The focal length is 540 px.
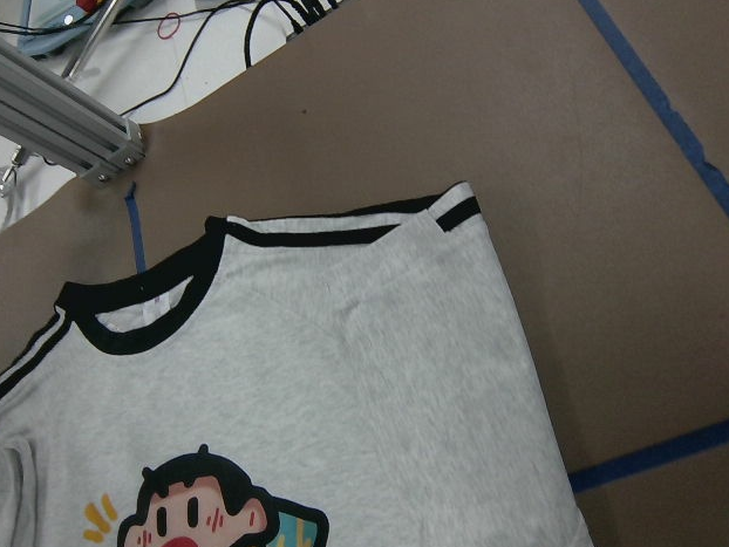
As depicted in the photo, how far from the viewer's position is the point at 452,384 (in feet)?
1.07

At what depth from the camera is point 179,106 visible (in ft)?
2.21

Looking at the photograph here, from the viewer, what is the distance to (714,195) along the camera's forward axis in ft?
0.98

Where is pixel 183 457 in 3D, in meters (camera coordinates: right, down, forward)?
(-0.131, 0.133, 0.392)

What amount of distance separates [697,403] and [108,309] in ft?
1.43

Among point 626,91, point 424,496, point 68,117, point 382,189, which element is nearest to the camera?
point 424,496

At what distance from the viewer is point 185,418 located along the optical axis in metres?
0.40

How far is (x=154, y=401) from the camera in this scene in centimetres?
41.8

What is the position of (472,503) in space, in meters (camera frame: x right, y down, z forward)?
(0.060, 0.127, 0.300)

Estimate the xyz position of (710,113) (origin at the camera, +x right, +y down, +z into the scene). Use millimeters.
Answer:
(199, -92, 310)

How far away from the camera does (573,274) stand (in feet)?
1.04

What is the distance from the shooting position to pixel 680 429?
27.3cm

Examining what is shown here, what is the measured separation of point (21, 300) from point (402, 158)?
0.40 m

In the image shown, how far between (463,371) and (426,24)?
266 millimetres

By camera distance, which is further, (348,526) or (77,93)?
(77,93)

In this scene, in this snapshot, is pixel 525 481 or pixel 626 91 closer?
pixel 525 481

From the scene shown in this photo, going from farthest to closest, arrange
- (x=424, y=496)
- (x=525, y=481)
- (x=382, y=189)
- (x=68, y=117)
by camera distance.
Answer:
(x=68, y=117) > (x=382, y=189) > (x=424, y=496) > (x=525, y=481)

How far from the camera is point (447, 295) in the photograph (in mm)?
342

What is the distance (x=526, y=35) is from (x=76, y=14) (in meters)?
0.69

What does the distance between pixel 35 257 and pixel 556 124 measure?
0.49 m

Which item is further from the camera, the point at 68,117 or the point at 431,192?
the point at 68,117

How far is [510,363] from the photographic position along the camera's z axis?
12.34 inches

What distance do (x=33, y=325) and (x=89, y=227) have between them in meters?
0.10
